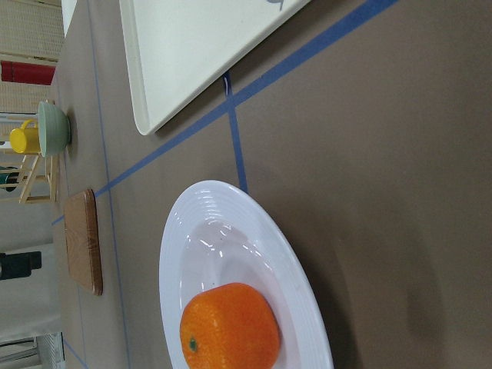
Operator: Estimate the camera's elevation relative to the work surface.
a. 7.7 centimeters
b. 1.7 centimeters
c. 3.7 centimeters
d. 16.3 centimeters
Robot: d
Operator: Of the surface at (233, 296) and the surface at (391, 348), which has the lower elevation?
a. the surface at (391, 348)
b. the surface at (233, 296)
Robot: a
